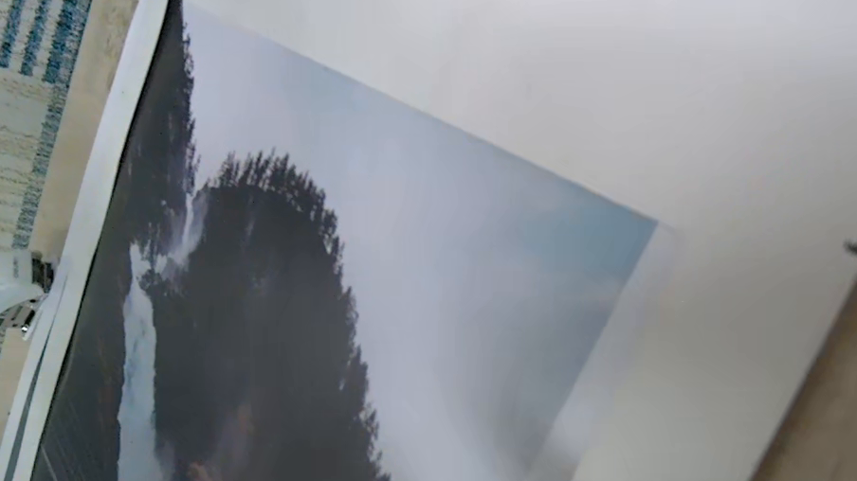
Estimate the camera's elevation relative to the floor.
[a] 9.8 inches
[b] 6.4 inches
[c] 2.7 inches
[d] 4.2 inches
d

